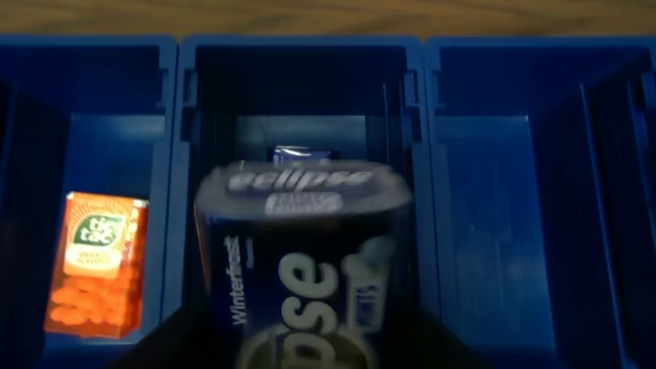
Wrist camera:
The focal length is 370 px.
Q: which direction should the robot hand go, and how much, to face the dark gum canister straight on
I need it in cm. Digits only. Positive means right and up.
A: [+0.0, +3.0]
